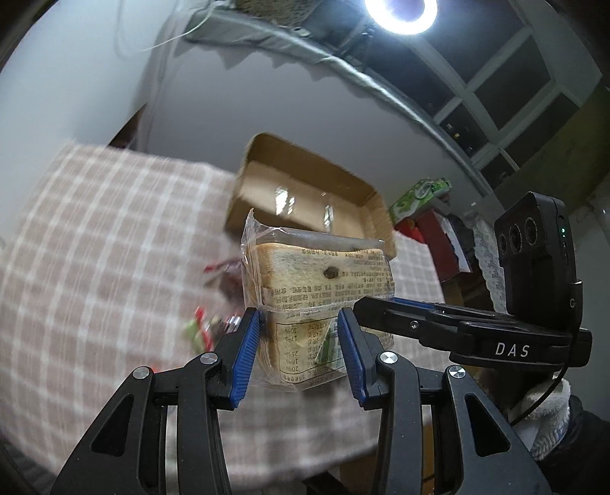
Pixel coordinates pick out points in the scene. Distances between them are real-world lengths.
distance pixel x=362, y=257 to pixel x=319, y=166: 11.7in.
distance pixel x=354, y=232 to pixel x=389, y=176: 24.5in.
distance pixel x=286, y=287 to pixel x=193, y=346: 6.2in.
depth to pixel x=389, y=176: 35.6in.
pixel x=286, y=287 camera depth: 4.5in.
